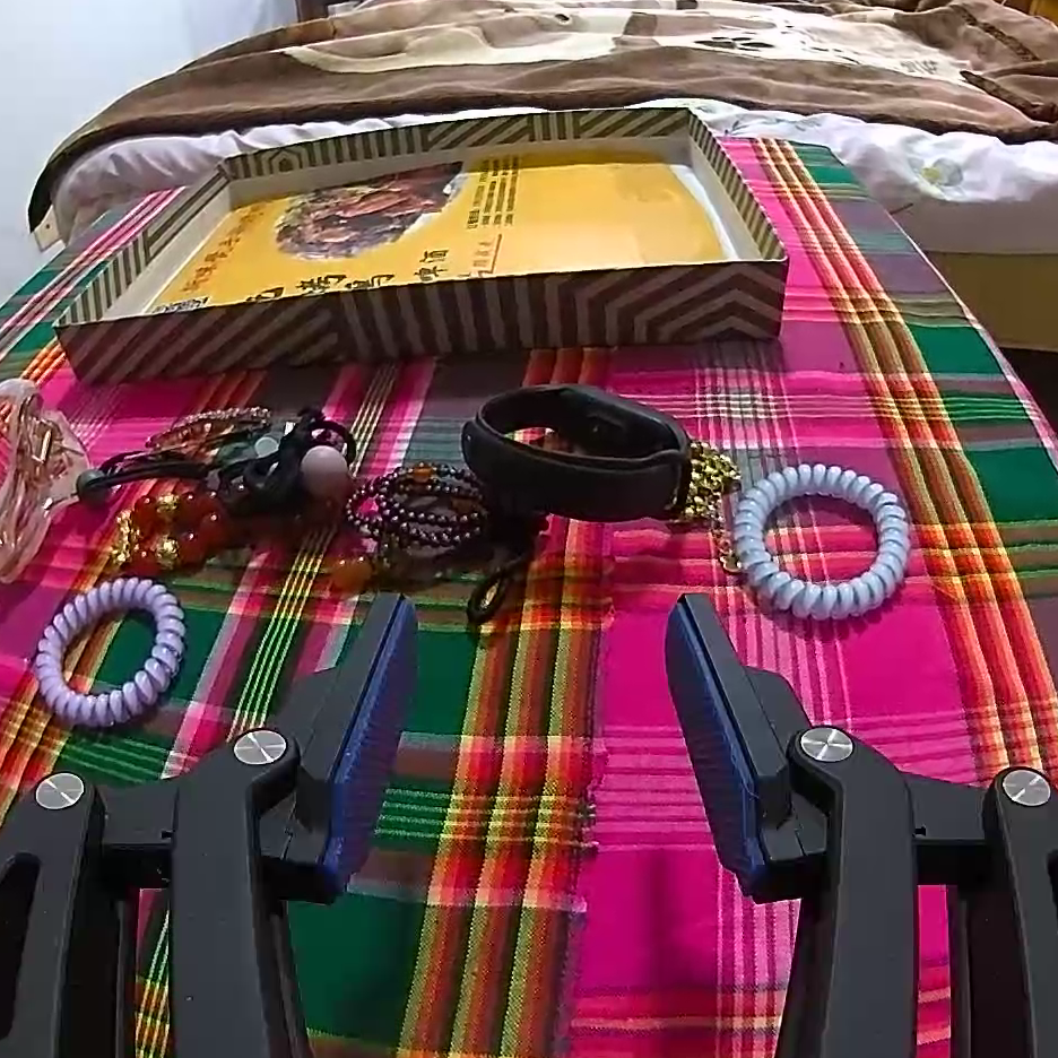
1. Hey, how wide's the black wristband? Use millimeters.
62
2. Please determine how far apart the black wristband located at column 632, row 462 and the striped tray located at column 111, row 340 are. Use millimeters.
236
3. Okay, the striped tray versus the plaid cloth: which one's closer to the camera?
plaid cloth
